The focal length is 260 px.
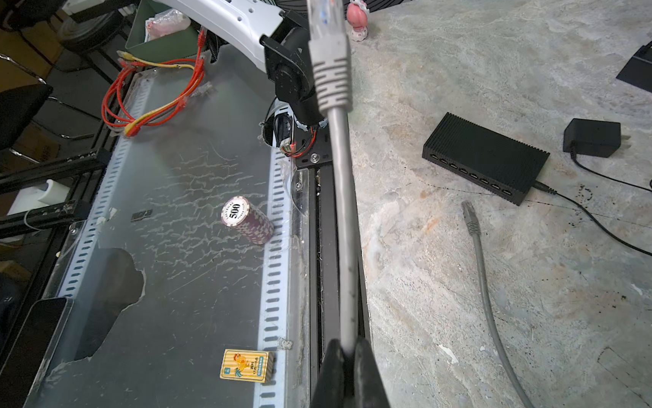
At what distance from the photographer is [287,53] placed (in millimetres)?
329

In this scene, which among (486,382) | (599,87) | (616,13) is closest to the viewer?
(486,382)

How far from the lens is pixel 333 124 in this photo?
84 millimetres

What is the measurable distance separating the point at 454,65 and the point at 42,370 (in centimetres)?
77.7

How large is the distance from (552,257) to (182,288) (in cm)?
49.4

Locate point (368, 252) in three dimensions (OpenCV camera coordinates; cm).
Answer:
(6.0, 6.1, 34.2)

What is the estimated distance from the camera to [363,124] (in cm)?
43.5

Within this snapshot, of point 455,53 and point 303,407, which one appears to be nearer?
point 303,407

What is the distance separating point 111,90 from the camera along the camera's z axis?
66.2 cm

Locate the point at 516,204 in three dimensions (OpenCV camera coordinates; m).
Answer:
(0.243, 0.000, 0.306)

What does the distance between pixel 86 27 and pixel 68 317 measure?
140.6 cm

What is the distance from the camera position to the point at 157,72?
0.691m

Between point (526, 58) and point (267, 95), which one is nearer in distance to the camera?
point (526, 58)

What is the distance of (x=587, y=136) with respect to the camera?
0.958 ft

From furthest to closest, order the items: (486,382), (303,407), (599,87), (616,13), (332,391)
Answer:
(616,13) > (599,87) > (303,407) > (486,382) > (332,391)

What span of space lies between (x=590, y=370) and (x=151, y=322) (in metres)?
0.535

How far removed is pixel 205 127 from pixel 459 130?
475 mm

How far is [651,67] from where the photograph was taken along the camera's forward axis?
0.298 metres

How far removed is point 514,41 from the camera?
1.358 feet

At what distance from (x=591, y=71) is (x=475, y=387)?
449 mm

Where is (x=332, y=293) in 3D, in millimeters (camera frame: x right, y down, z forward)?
(11, 109, 333)

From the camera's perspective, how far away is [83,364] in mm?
402

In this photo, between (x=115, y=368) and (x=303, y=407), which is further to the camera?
(x=115, y=368)
